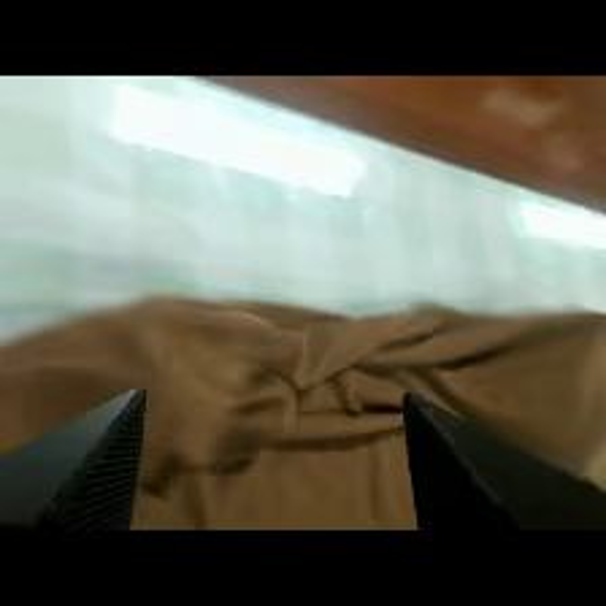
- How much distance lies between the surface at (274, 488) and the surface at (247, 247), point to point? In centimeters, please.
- It's about 15.4 cm.
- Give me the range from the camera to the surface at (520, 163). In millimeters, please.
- About 618 mm.
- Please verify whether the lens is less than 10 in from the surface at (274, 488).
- no
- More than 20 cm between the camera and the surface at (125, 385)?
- yes
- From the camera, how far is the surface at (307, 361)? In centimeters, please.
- 42.5 cm or so.
